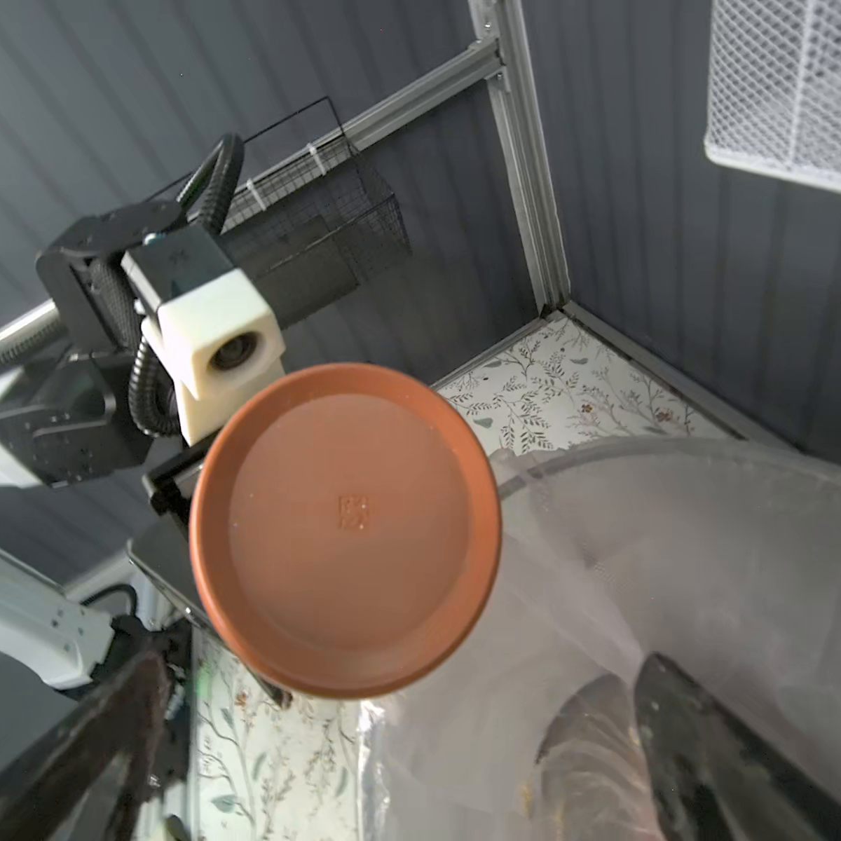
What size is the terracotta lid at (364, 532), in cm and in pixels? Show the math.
True span ≈ 7.6 cm
Edges: (192, 512), (499, 548)
Span in the image = √((499 - 192)² + (548 - 512)²) = 309 px
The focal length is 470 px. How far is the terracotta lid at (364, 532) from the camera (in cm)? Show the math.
Depth = focal length × true span / span in the image = 470 × 7.6 / 309 = 11.6 cm
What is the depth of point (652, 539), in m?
0.28
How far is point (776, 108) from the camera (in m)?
0.23
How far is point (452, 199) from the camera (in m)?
0.71
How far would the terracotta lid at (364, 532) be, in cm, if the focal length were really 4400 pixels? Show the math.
Depth = focal length × true span / span in the image = 4400 × 7.6 / 309 = 108.2 cm
